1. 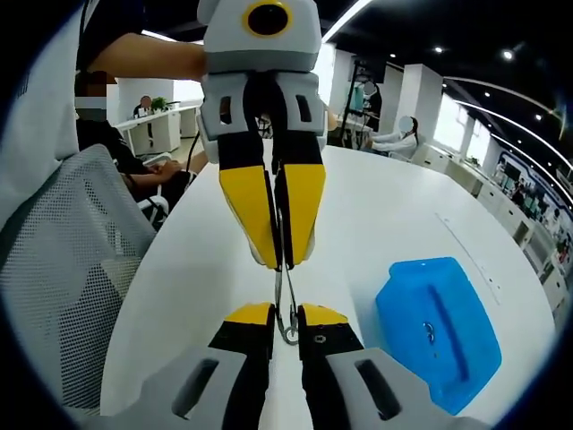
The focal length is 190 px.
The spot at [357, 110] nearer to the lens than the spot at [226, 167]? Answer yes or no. no
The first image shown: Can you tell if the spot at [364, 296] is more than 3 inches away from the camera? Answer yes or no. yes
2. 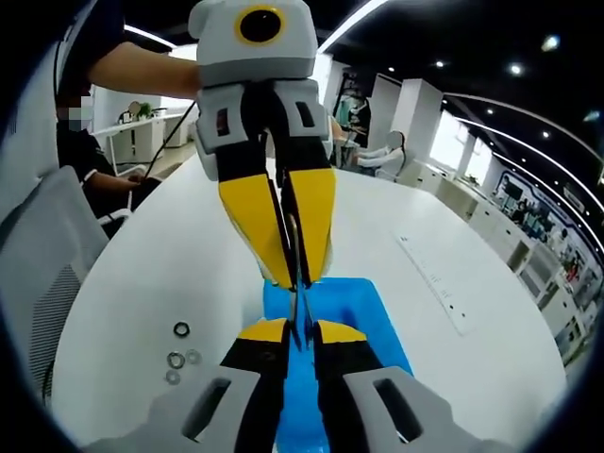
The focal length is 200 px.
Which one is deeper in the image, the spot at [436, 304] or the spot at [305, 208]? the spot at [436, 304]
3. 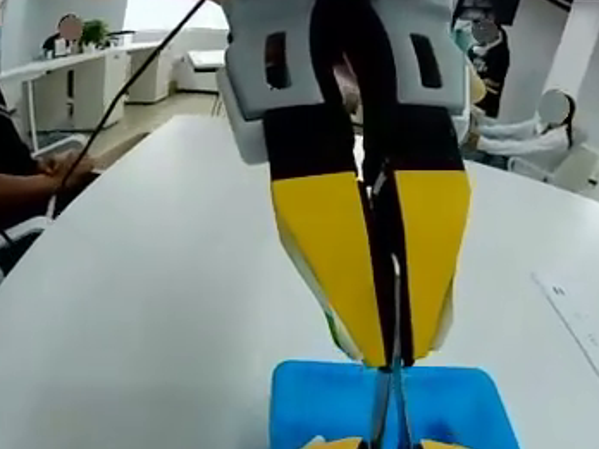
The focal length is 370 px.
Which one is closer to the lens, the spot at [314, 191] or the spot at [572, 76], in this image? the spot at [314, 191]
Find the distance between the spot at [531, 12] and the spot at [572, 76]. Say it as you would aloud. forty-two inches
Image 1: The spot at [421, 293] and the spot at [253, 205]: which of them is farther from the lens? the spot at [421, 293]
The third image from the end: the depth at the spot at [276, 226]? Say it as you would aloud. three inches
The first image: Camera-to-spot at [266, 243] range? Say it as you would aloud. three inches
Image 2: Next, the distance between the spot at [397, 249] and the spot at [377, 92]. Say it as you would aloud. one hundred eighty-six inches
